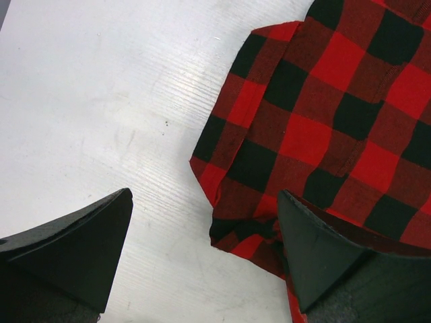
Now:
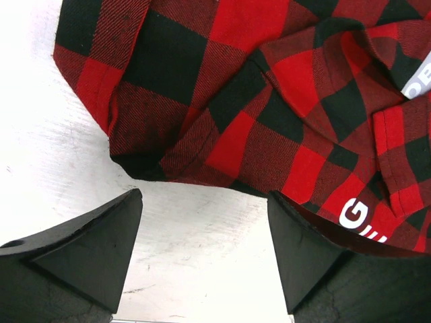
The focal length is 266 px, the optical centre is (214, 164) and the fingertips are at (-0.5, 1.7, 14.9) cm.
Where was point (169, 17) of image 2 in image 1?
[255, 142]
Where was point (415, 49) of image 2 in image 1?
out of view
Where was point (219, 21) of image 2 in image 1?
[285, 143]
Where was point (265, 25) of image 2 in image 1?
[316, 145]
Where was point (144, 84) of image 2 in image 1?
[237, 179]
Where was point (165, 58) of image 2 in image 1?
[251, 164]
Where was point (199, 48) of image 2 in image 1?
[272, 158]
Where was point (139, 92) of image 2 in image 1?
[234, 183]
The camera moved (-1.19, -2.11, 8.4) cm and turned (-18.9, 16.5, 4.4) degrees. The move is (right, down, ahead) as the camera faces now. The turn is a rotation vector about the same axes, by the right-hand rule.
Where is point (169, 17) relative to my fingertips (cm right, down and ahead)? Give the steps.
Same point in image 1: (255, 142)
Lens distortion: small
Corrected for the turn = (255, 142) rotated by (18.9, -16.5, -4.4) degrees = (172, 47)
Disparity in y = 47 − 17 = 30 px
Pixels from centre = 47 − 164 = -117 px
Depth = (focal length × move down − pixels from centre × move ahead) ÷ disparity = (266 × (-2.11) − (-117) × 8.4) ÷ 30 = (-561.26 − (-982.8)) ÷ 30 = 421.54 ÷ 30 = 14.1 cm
Right of the camera = (x − centre x) × depth ÷ focal length = (169 − 214) × 14.1 ÷ 266 = -2.4 cm
Down from the camera = (y − centre y) × depth ÷ focal length = (17 − 164) × 14.1 ÷ 266 = -7.8 cm
From the fingertips = (right, down, depth) − fingertips = (-2.4, -7.8, 14.1) − (-0.5, 1.7, 14.9) = (-1.9, -9.5, -0.8) cm
Between the fingers? no
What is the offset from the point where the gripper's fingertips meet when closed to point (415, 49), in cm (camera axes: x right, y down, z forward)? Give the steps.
Same point in image 1: out of view, so can't triangulate
Depth ≈ 18.4 cm
Right of the camera ≈ 14.2 cm
Down from the camera ≈ -8.1 cm
From the fingertips = (right, down, depth) − fingertips = (14.2, -8.1, 18.4) − (-0.5, 1.7, 14.9) = (14.7, -9.8, 3.5) cm
Between the fingers? no
